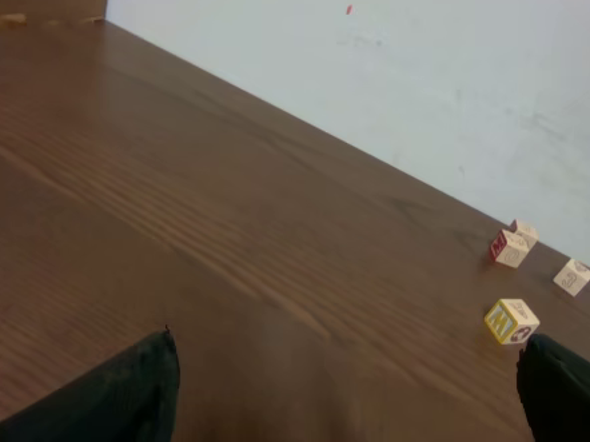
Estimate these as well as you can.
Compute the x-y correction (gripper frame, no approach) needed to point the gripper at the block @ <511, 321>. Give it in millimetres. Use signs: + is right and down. (146, 197)
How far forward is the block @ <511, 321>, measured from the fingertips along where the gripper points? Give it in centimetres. 23.4
